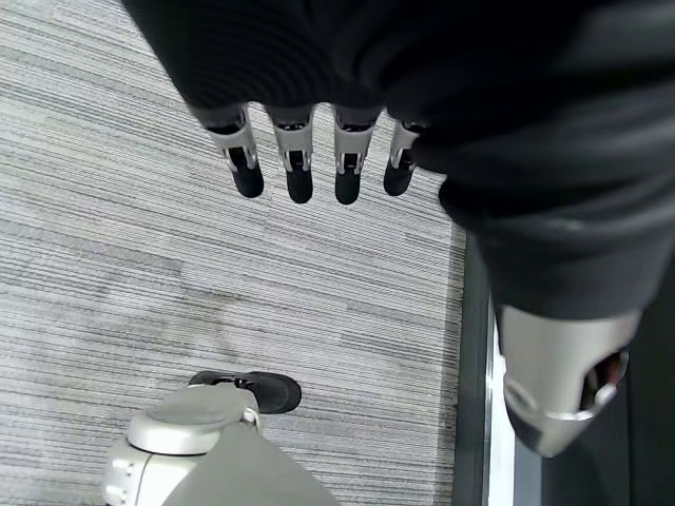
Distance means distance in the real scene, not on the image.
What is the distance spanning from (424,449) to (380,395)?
5.82 inches

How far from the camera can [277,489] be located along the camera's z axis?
6.74 inches

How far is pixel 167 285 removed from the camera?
1.938 feet

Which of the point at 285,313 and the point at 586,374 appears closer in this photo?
the point at 586,374

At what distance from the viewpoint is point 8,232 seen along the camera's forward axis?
0.524 metres

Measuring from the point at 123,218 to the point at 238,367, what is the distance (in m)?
0.335

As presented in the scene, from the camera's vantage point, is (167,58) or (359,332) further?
(359,332)

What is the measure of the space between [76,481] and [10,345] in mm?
230

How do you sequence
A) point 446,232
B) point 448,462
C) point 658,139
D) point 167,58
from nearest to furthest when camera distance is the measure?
1. point 658,139
2. point 167,58
3. point 448,462
4. point 446,232

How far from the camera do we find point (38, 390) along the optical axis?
50.2 centimetres

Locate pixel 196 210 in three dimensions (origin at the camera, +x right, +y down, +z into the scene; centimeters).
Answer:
(-28.4, -11.9, 63.1)

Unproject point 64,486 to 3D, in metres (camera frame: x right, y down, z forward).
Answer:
(-0.419, 0.320, 0.488)

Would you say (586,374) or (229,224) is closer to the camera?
(586,374)

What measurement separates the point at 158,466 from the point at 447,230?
739 mm

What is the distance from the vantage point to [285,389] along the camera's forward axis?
59.3 cm

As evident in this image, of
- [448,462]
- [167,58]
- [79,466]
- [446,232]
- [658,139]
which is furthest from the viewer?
[446,232]

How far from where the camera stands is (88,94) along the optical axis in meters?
0.605

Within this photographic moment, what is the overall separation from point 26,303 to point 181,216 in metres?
0.268

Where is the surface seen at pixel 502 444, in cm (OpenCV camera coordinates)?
(26.8, 29.3, 56.4)

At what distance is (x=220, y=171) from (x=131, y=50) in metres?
0.292

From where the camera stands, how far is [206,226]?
0.631 metres

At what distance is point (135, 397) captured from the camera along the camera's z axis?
543 mm

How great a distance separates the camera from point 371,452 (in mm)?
653
